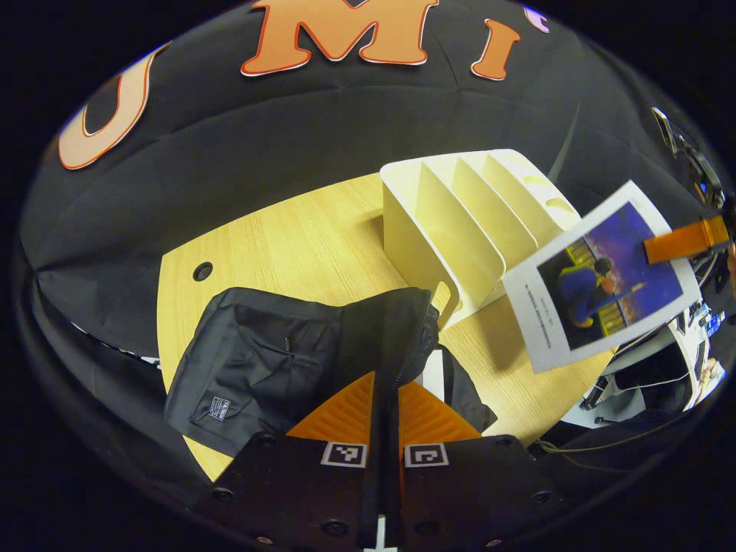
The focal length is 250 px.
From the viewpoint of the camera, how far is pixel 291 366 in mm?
268

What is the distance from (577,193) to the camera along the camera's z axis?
0.805 m

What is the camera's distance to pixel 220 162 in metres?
0.385

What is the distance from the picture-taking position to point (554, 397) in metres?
0.300

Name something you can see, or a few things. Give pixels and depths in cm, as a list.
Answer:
- pale wooden desk (287, 231): 53.0 cm

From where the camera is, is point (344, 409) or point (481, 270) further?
point (481, 270)

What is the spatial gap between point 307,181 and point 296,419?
1.830 ft

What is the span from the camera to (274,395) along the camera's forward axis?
0.790ft

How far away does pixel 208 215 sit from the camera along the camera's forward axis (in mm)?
491

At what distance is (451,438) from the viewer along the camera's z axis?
0.073 meters

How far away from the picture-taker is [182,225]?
0.466 m

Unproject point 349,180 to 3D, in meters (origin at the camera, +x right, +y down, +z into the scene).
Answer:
(-0.054, -0.298, 0.628)

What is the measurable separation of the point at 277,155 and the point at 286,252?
24.4cm

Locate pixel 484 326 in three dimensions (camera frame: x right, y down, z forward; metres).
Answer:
(0.206, 0.102, 0.390)

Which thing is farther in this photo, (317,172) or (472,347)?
(317,172)

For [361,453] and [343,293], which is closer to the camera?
[361,453]

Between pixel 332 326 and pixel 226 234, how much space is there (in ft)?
1.383

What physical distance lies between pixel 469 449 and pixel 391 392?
65 millimetres
